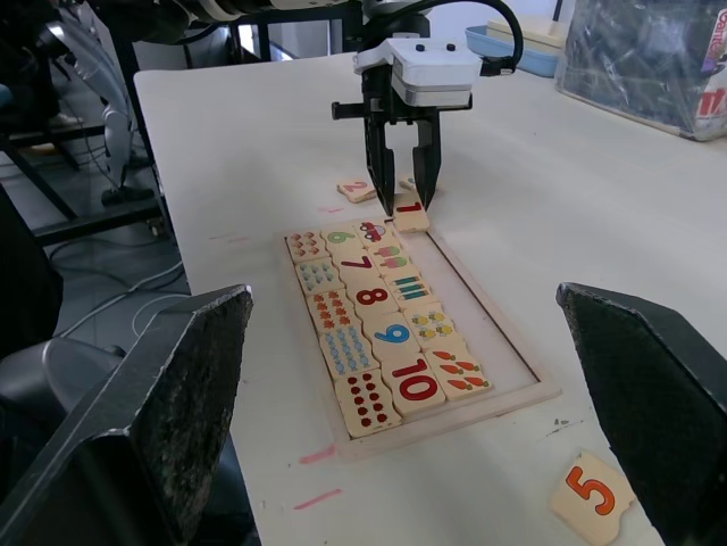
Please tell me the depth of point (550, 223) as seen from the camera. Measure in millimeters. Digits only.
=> 382
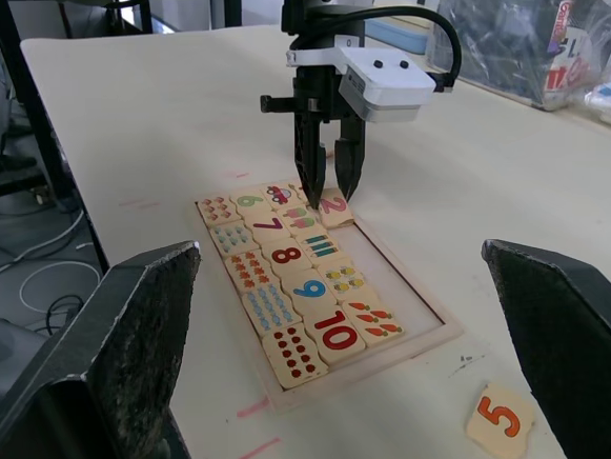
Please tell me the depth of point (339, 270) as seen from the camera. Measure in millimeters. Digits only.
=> 290
